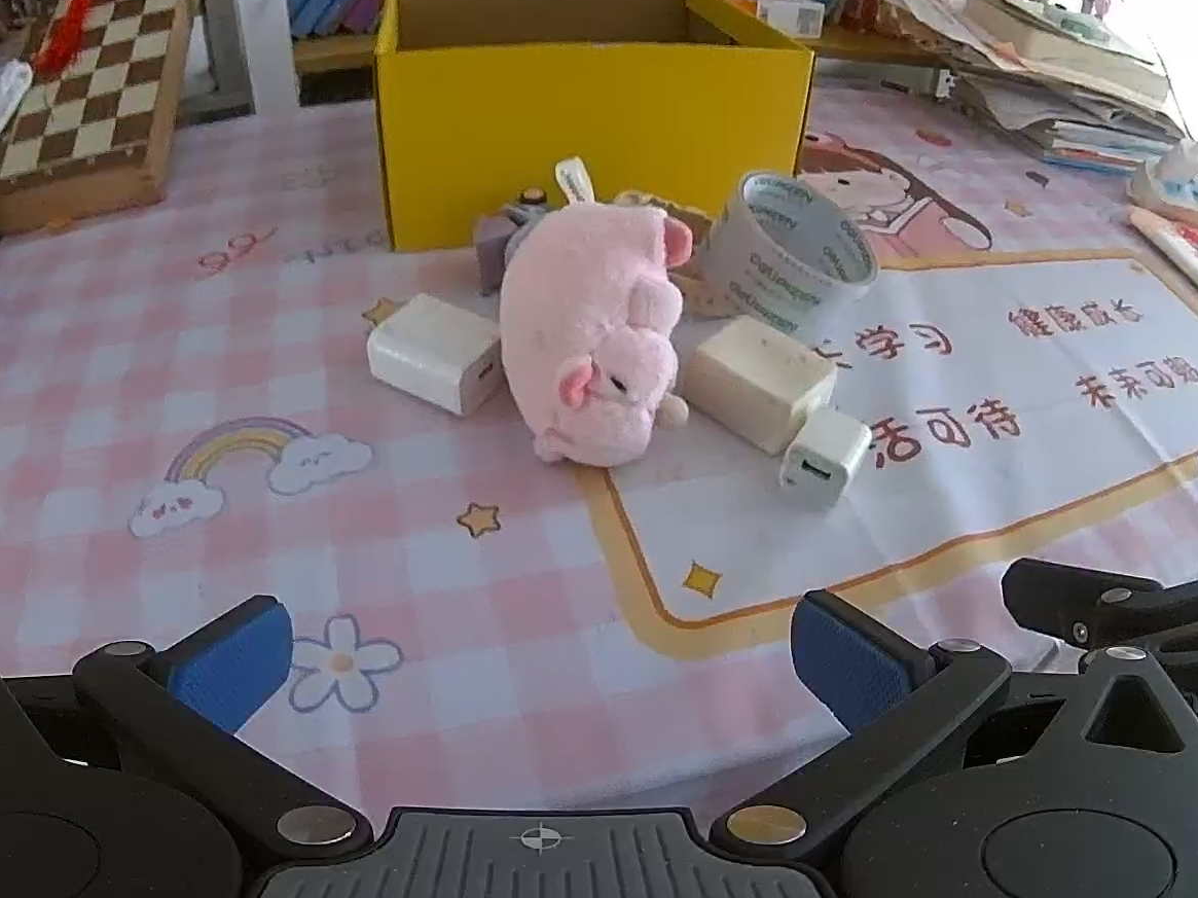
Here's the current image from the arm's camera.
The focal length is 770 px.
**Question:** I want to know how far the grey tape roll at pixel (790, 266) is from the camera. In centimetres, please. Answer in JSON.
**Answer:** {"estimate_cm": 32.2}

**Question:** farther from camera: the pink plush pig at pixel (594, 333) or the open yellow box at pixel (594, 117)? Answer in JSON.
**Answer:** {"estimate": "open yellow box"}

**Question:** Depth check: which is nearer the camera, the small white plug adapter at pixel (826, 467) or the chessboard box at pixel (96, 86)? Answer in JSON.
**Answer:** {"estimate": "small white plug adapter"}

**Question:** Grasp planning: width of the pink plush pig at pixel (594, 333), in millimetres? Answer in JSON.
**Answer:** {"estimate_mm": 65}

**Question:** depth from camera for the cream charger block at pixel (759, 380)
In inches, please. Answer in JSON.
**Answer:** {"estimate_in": 11.9}

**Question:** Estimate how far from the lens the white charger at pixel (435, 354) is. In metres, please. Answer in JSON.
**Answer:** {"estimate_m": 0.315}

